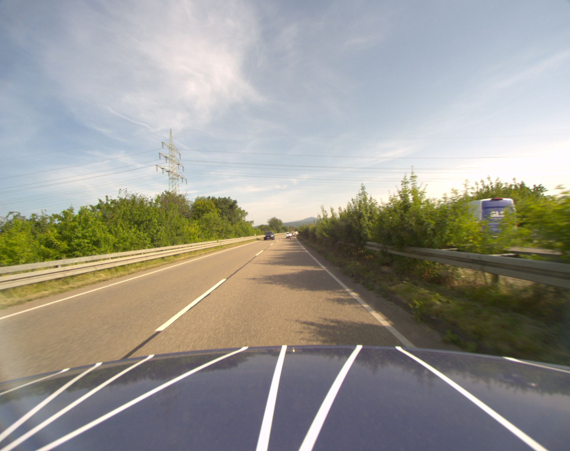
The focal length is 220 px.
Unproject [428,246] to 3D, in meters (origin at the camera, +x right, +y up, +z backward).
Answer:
(3.40, -0.50, -5.23)

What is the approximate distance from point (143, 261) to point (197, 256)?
5471 mm

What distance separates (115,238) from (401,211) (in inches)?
654

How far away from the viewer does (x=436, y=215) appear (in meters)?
5.19

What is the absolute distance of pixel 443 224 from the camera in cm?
513

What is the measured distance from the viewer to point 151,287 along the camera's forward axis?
724 centimetres

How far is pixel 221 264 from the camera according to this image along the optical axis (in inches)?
478

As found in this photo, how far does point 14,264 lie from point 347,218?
1465 centimetres

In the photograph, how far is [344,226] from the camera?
10.6 meters

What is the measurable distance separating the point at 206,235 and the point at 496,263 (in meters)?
34.4

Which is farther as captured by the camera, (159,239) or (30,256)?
(159,239)

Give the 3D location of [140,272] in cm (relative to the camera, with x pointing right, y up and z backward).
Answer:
(-645, -210, -980)

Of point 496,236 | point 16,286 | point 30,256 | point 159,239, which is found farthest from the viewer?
point 159,239

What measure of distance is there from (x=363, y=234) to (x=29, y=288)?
1075 cm

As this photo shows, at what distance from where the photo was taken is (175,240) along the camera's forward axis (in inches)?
798

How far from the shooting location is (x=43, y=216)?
2845cm

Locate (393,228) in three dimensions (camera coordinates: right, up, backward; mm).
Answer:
(2865, -98, -5866)

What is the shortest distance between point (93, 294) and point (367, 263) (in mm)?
9527

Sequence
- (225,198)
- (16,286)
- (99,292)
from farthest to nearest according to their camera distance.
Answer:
1. (225,198)
2. (99,292)
3. (16,286)

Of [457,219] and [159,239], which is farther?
[159,239]

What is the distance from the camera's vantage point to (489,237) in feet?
12.8

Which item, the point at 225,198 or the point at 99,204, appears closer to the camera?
the point at 99,204

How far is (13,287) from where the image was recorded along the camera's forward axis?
5611 millimetres
